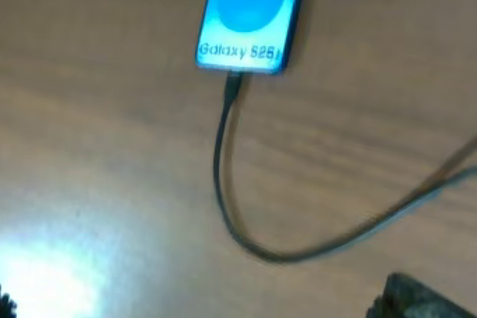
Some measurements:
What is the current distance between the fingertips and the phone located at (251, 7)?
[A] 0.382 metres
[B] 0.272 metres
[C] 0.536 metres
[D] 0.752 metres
B
